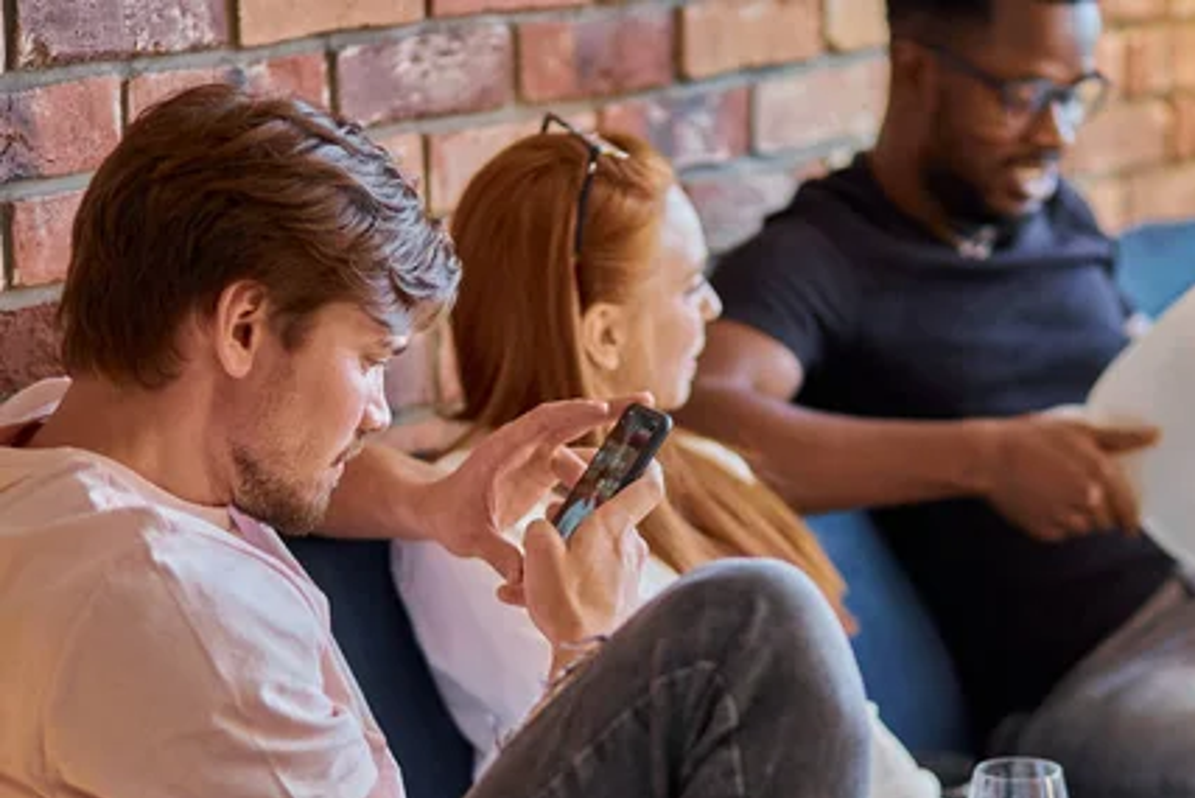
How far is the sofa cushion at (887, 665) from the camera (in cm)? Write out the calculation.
Edges: (851, 512), (948, 787)
True size: about 29.4 cm
Apparent size = sqrt((948 - 851)^2 + (787 - 512)^2) = 292 px
Focal length: about 2540 px
Distance = focal length * true size / apparent size = 2540 * 29.4 / 292 = 255.7 cm
